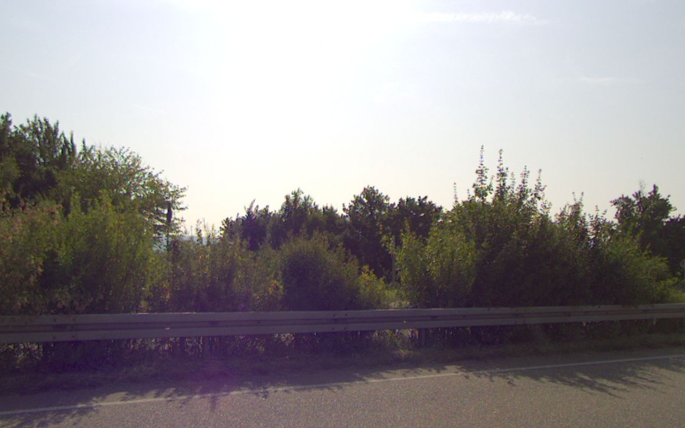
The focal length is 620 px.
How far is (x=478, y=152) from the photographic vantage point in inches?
498

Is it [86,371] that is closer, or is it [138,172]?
[86,371]

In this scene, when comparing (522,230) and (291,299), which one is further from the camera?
(522,230)

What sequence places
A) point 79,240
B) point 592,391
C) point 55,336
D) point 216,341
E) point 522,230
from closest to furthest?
point 55,336 < point 79,240 < point 592,391 < point 216,341 < point 522,230

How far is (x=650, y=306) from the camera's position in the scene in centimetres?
1434

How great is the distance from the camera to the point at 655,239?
53596mm

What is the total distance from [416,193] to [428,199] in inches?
78.1

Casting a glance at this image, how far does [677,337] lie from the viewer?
1319 centimetres

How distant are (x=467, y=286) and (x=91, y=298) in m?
6.93

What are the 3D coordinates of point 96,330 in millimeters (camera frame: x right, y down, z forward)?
(-2944, 1336, 6986)

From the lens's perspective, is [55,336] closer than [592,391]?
Yes

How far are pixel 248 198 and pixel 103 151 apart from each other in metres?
29.0

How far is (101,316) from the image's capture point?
7.02m

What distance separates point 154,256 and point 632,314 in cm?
1027

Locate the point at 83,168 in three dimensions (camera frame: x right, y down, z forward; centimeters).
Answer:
(-1474, -257, 3367)

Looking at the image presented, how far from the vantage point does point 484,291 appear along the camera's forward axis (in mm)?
11196

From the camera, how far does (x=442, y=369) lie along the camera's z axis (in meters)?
8.67

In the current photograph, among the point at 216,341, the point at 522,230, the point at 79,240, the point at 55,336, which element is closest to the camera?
the point at 55,336

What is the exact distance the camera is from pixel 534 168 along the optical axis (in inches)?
484

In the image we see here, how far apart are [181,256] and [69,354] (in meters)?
2.06

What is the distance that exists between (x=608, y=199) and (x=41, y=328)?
58.4 meters

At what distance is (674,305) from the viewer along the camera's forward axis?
15.1 m

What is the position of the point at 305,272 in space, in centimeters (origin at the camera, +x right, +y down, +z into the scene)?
(-56, 83, 910)
